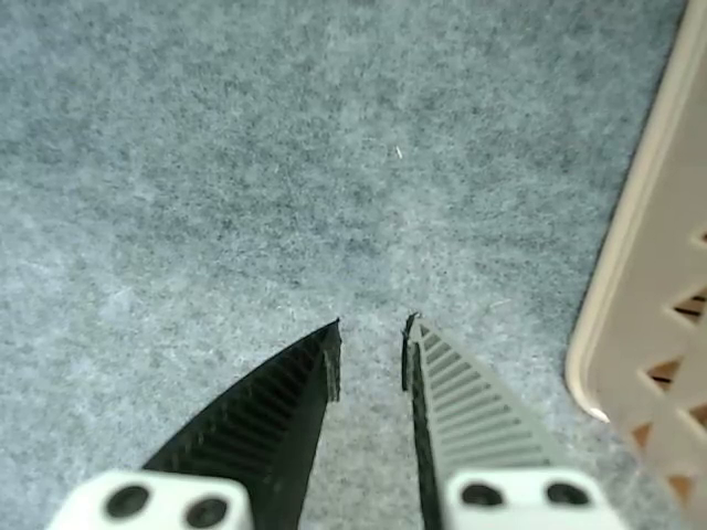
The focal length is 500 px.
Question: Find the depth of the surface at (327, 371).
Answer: I'd say 117 mm.

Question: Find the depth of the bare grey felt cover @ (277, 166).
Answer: I'd say 124 mm.

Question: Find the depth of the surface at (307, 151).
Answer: I'd say 123 mm.

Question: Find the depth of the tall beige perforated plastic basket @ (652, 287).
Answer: I'd say 109 mm.

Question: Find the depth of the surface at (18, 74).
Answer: I'd say 121 mm.

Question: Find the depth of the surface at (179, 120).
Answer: I'd say 122 mm.

